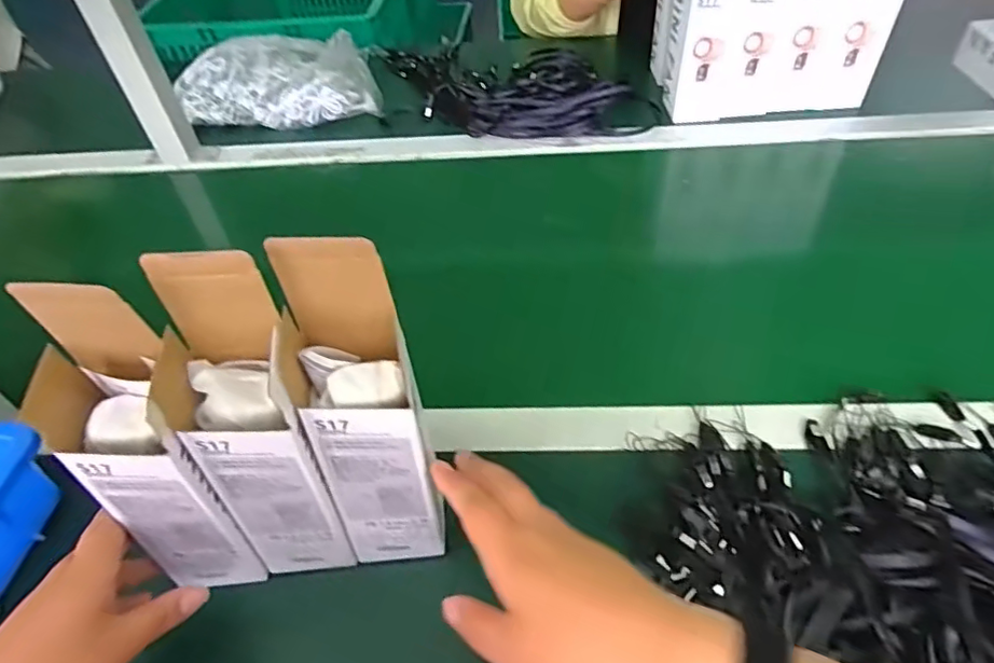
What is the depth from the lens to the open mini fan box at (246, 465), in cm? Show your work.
Edges: (181, 252), (283, 573)
Physical span across the view ≈ 20.5 cm
Span in the image = √((283 − 181)² + (573 − 252)²) = 337 px
Focal length ≈ 610 px
Distance from the camera = focal length × physical span / span in the image = 610 × 20.5 / 337 = 37.1 cm
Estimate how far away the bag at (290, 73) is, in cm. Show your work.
Edges: (174, 91), (373, 76)
Physical span across the view ≈ 29.4 cm
Span in the image = √((373 − 174)² + (91 − 76)²) = 200 px
Distance from the camera = focal length × physical span / span in the image = 610 × 29.4 / 200 = 89.7 cm
